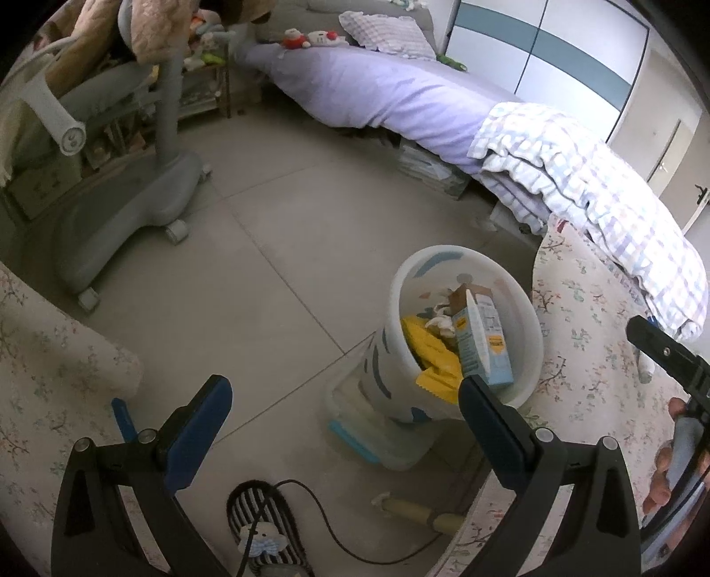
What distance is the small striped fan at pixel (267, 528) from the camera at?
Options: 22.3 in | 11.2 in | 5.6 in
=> 11.2 in
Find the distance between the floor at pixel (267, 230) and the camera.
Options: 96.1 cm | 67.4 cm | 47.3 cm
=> 67.4 cm
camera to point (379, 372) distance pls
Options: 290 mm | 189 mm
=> 290 mm
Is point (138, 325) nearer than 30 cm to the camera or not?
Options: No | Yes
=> No
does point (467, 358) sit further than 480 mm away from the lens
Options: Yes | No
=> No
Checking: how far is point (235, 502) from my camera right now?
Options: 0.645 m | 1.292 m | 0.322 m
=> 0.322 m
